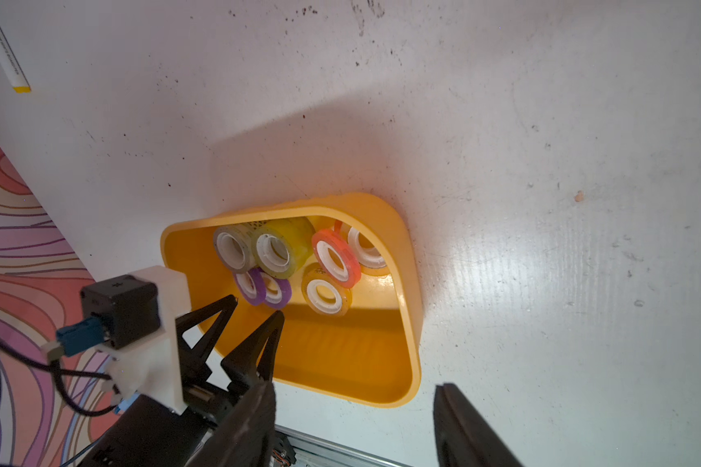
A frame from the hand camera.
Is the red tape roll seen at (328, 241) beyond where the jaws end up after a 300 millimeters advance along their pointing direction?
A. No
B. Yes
A
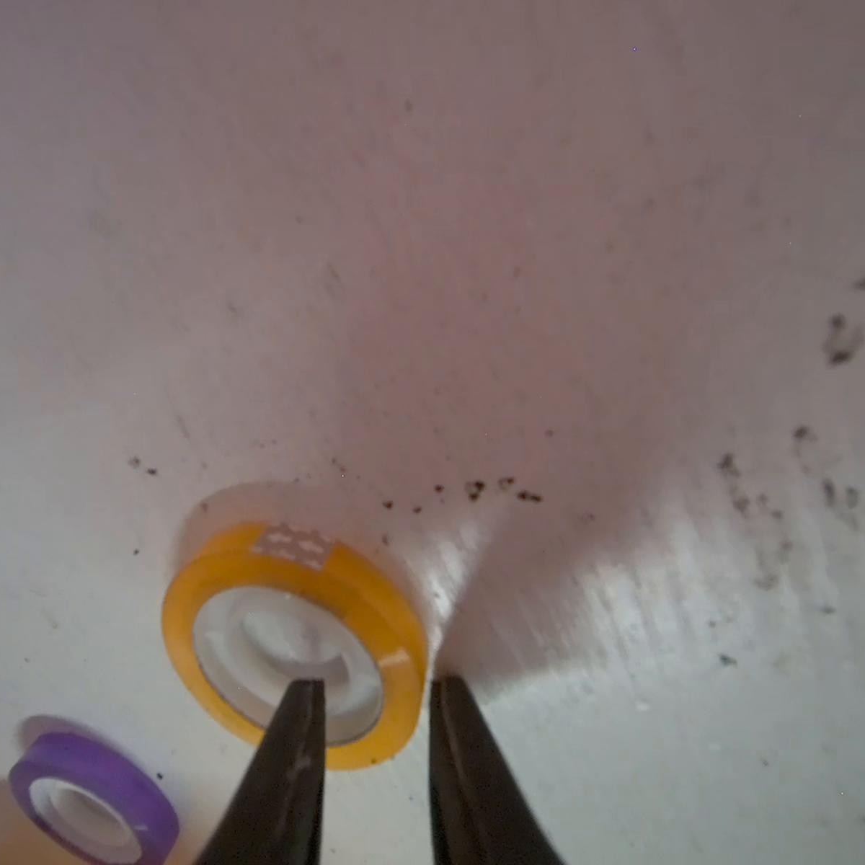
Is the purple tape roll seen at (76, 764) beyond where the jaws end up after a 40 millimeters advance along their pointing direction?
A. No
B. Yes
A
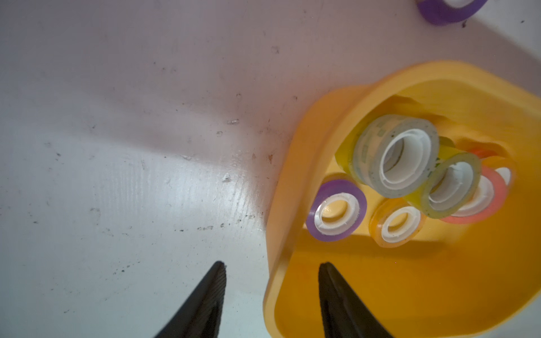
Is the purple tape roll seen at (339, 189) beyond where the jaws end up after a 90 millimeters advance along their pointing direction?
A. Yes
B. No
B
